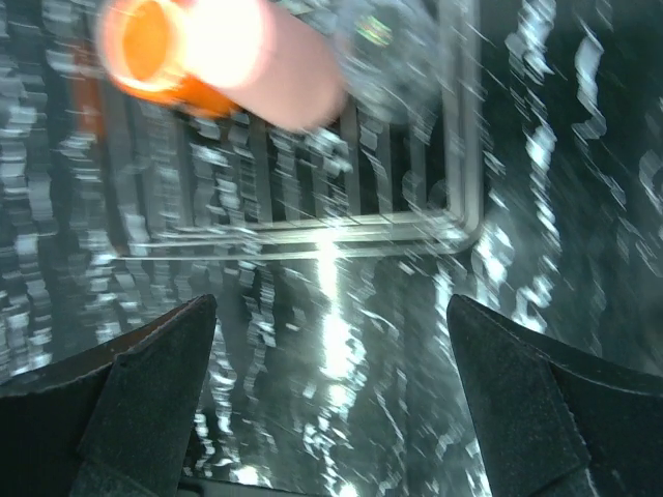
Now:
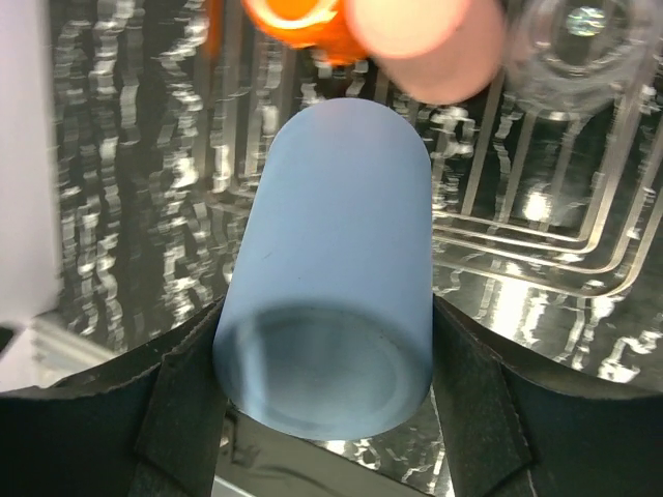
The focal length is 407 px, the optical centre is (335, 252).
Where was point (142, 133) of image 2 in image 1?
[59, 222]
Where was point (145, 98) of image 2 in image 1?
[57, 190]
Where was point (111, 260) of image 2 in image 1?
[47, 356]
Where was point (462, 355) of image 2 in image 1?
on the gripper
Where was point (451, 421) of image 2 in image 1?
on the gripper
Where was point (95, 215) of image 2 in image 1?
[25, 314]
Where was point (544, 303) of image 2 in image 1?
[445, 278]
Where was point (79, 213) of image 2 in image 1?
[6, 316]
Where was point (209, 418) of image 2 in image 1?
on the gripper
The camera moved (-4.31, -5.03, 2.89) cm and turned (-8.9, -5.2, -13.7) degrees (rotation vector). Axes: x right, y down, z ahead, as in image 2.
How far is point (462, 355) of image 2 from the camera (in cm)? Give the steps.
Same point in image 1: it moves with the camera, so can't triangulate
Estimated depth ≈ 10.4 cm
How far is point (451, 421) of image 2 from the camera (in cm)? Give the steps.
Same point in image 1: it moves with the camera, so can't triangulate
Estimated depth ≈ 11.6 cm
